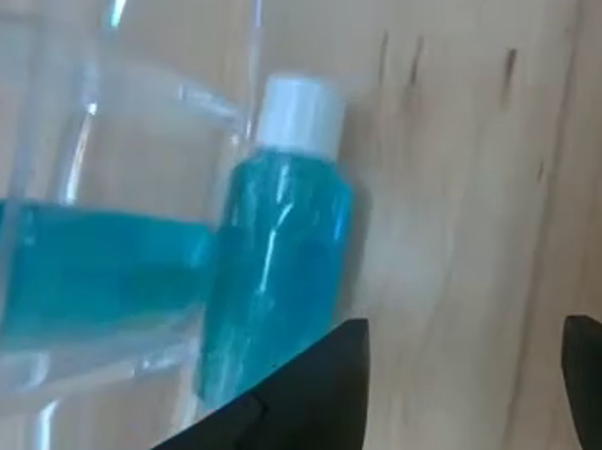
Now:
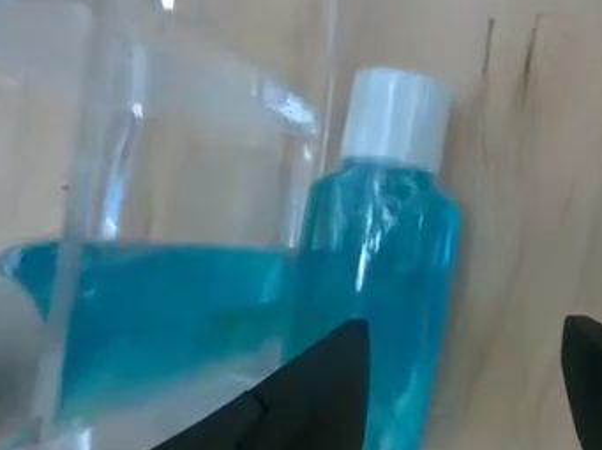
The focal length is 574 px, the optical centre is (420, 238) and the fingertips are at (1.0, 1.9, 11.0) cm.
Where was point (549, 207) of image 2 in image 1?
[430, 191]
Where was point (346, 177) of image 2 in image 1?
[258, 163]
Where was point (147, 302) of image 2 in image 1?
[82, 248]
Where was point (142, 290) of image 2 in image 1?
[78, 238]
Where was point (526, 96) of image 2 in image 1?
[412, 98]
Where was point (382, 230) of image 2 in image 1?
[288, 208]
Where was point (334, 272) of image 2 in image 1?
[249, 242]
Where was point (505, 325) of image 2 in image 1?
[393, 288]
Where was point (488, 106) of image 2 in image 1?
[382, 106]
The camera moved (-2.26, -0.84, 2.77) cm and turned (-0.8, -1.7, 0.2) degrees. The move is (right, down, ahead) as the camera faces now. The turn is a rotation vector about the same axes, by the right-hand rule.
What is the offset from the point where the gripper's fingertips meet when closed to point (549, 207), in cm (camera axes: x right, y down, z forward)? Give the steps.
Same point in image 1: (430, 191)
Lens distortion: small
Without the rotation = (430, 191) rotated by (0.8, 1.7, -0.2) degrees = (447, 183)
Parallax in x = 447 - 549 = -102 px
Pixels from centre = 447 - 420 = 27 px
Depth = (focal length · move right - pixels from centre · move ahead) / parallax = (574 · (-2.26) - 27 · 2.77) / (-102) = (-1297.24 - 74.79) / (-102) = -1372.03 / (-102) = 13.5 cm
Right of the camera = (x - centre x) · depth / focal length = (549 - 420) · 13.5 / 574 = 3.0 cm
Down from the camera = (y - centre y) · depth / focal length = (207 - 238) · 13.5 / 574 = -0.7 cm
From the fingertips = (right, down, depth) - fingertips = (3.0, -0.7, 13.5) - (1.0, 1.9, 11.0) = (2.0, -2.6, 2.5) cm
Would closing now pinch that exact spot? no
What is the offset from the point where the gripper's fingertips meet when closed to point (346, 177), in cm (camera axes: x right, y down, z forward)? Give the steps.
Same point in image 1: (258, 163)
Lens distortion: small
Without the rotation = (258, 163) rotated by (0.8, 1.7, -0.2) degrees = (276, 156)
Parallax in x = 276 - 346 = -70 px
Pixels from centre = 276 - 420 = -144 px
Depth = (focal length · move right - pixels from centre · move ahead) / parallax = (574 · (-2.26) - (-144) · 2.77) / (-70) = (-1297.24 - (-398.88)) / (-70) = -898.36 / (-70) = 12.8 cm
Right of the camera = (x - centre x) · depth / focal length = (346 - 420) · 12.8 / 574 = -1.7 cm
Down from the camera = (y - centre y) · depth / focal length = (177 - 238) · 12.8 / 574 = -1.4 cm
From the fingertips = (right, down, depth) - fingertips = (-1.7, -1.4, 12.8) - (1.0, 1.9, 11.0) = (-2.7, -3.3, 1.8) cm
Would closing now pinch that exact spot? no
